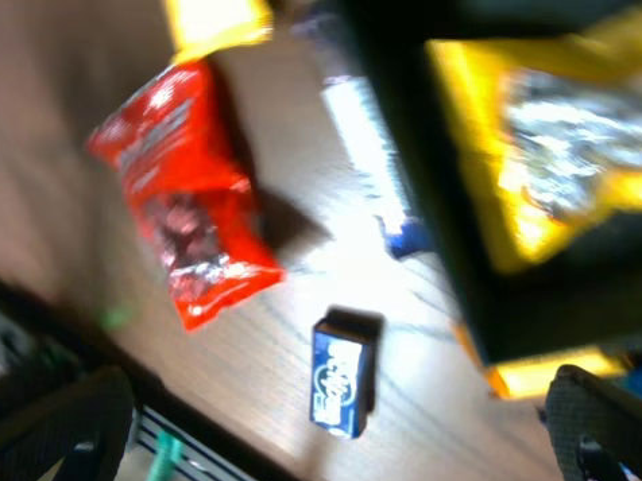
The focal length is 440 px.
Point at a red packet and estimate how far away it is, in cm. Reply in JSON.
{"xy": [158, 140], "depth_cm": 28.0}
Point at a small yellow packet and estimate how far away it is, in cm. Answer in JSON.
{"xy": [212, 26], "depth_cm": 23.7}
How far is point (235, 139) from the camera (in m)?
0.286
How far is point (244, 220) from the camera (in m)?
0.273
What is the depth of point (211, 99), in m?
0.268
